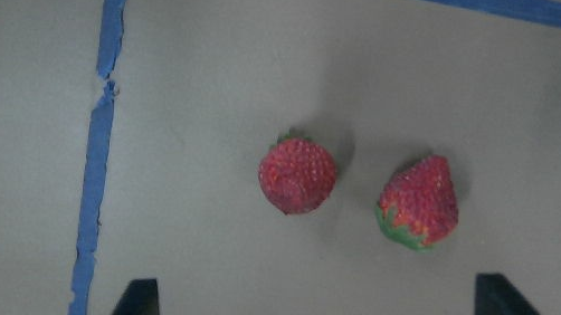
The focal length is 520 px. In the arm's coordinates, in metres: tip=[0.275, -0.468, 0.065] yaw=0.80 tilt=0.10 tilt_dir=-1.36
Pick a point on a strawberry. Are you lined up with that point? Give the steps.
Strawberry: at (418, 212)
Where the gripper would land: (312, 201)
Error right in the image ≈ 0.040 m
Error up in the image ≈ 0.006 m, after correcting for the viewing angle (in raw pixels, the point is below the landing spot)
Image right, in the arm's axes = (cos(yaw), sin(yaw)) = (cos(0.80), sin(0.80)) = (0.697, 0.717)
Image up, in the arm's axes = (-sin(yaw), cos(yaw)) = (-0.717, 0.697)
Move = error right * image right + error up * image up = 0.040 * (0.697, 0.717) + 0.006 * (-0.717, 0.697) = (0.024, 0.033) m
Goal = tip + move = (0.275, -0.468) + (0.024, 0.033) = (0.299, -0.435) m
Length of the move = sqrt(0.024^2 + 0.033^2) = 0.041 m
Lined up (within 0.02 m)? 0.041 >= 0.02, so no
